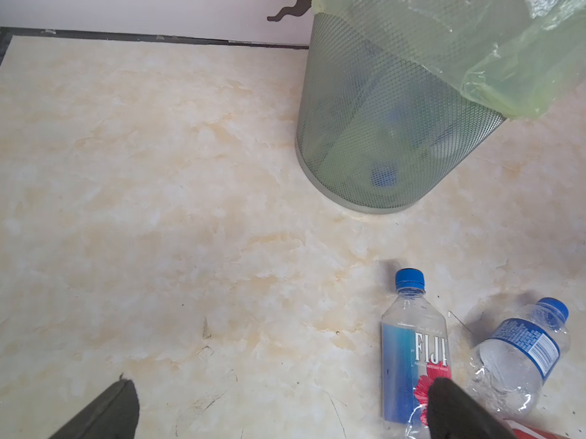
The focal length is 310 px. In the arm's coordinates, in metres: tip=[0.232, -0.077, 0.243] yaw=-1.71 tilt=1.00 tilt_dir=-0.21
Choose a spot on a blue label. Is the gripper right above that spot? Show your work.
Blue label: at (520, 333)
Where the gripper would land: (251, 411)
Offset right in the picture ≈ 0.274 m
Offset up in the picture ≈ 0.064 m
Picture right, in the arm's axes = (cos(yaw), sin(yaw)) = (cos(-1.71), sin(-1.71)) = (-0.139, -0.990)
Picture up, in the arm's axes = (-sin(yaw), cos(yaw)) = (0.990, -0.139)
Move = offset right · picture right + offset up · picture up = 0.274 · (-0.139, -0.990) + 0.064 · (0.990, -0.139) = (0.025, -0.280) m
New position = tip + move = (0.232, -0.077) + (0.025, -0.280) = (0.257, -0.357) m
Length of the move = √(0.025² + (-0.280)²) = 0.281 m
Lined up (within 0.02 m)? 0.281 ≥ 0.02, so no
